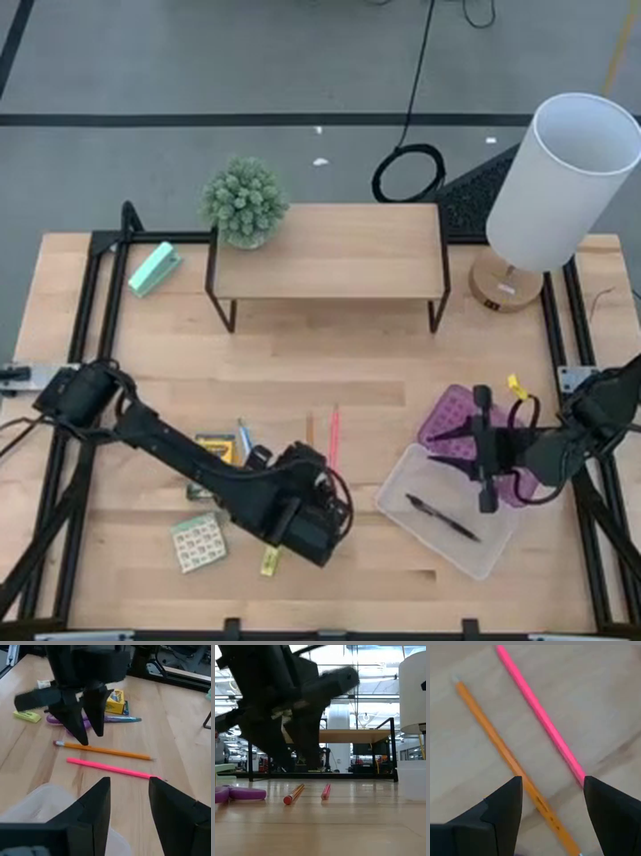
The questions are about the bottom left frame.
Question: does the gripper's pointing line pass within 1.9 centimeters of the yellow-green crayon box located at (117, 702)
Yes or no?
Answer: Yes

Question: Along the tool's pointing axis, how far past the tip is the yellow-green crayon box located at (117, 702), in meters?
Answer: 0.341 meters along the approach axis.

